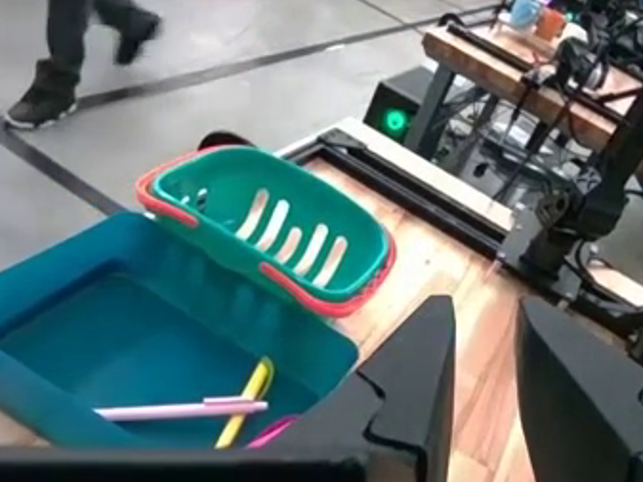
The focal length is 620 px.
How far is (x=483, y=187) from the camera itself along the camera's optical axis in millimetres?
2753

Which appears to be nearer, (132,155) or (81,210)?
(81,210)

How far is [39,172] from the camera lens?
209.0 centimetres

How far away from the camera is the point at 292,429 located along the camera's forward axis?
6.5cm

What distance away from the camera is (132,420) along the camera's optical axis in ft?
1.64

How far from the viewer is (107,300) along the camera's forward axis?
0.60 metres

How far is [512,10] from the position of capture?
2161 millimetres

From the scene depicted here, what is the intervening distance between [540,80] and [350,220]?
135.5 centimetres

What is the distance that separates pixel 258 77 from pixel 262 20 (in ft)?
2.85

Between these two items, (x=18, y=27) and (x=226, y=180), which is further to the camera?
(x=18, y=27)

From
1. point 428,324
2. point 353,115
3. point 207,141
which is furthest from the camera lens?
point 353,115

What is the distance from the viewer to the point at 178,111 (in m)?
2.69

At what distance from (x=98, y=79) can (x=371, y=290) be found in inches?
94.27

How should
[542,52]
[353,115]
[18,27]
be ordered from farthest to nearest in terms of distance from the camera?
[353,115] → [18,27] → [542,52]

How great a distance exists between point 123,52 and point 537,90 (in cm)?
187.9

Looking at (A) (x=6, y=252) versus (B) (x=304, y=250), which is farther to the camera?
(A) (x=6, y=252)

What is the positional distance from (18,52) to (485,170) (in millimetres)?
1984

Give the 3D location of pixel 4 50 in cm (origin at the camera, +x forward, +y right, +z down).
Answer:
(261.4, -120.1, -74.1)

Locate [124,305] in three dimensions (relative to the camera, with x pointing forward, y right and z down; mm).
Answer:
(599, -172, 58)

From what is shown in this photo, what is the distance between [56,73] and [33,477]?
2.47m

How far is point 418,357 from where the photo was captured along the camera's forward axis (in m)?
0.08

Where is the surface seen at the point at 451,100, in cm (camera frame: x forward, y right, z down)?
(215.8, 46.4, -50.5)

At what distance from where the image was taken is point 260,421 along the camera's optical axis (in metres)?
0.54
